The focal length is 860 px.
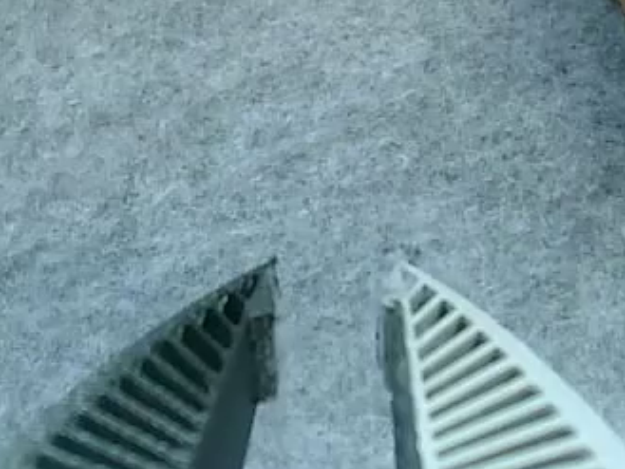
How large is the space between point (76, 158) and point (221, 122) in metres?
0.040

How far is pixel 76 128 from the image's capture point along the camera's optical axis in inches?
8.89

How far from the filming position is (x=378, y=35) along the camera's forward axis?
217 mm

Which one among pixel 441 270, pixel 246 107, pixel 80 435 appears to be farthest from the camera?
pixel 246 107

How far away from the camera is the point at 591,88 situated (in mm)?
203

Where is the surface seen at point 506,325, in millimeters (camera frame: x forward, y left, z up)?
(192, -43, -20)

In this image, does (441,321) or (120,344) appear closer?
(441,321)

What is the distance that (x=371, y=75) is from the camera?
215mm

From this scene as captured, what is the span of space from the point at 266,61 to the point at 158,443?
14.1 cm

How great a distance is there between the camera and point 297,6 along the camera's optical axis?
0.735 feet

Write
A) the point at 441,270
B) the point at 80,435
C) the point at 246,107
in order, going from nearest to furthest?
the point at 80,435 → the point at 441,270 → the point at 246,107

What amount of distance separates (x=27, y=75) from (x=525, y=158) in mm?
135

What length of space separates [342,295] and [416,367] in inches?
3.71

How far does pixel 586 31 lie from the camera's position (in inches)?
8.16

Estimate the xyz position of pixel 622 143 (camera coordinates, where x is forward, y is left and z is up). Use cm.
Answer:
(19.8, -7.1, 2.1)

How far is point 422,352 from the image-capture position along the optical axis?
0.357ft

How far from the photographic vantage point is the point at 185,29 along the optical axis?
0.228m

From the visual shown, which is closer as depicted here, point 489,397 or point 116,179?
point 489,397

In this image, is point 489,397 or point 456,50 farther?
point 456,50

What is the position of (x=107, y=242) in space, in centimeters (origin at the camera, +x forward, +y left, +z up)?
(21.5, 5.1, -0.2)

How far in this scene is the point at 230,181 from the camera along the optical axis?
0.214 m
